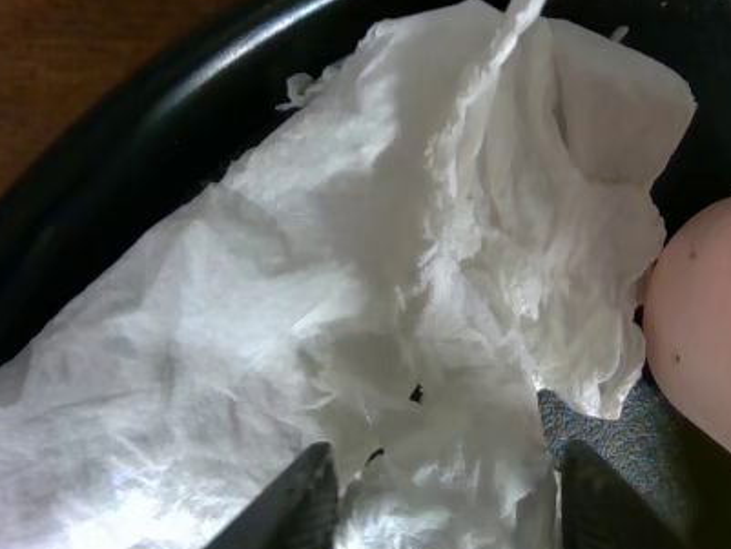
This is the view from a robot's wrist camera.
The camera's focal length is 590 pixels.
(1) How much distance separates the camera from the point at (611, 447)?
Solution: 13.8 centimeters
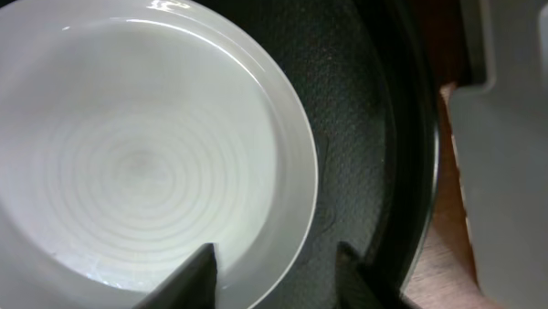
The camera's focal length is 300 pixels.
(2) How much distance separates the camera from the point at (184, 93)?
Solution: 16.3 centimeters
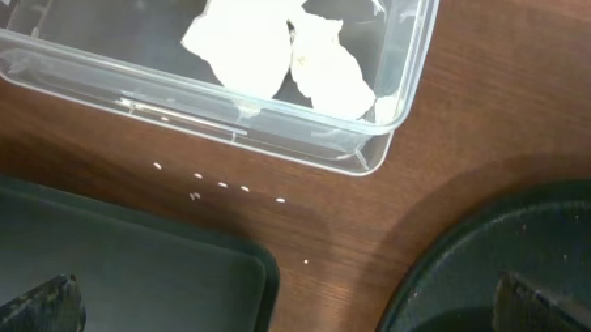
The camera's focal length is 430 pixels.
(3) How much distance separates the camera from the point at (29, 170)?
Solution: 33.0 centimeters
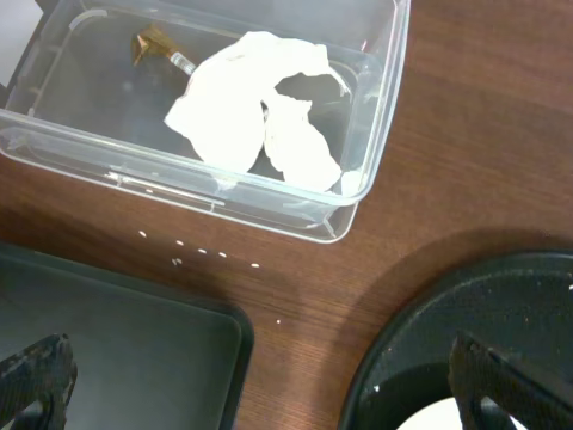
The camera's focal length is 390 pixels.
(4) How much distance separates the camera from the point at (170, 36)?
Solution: 38.0 centimeters
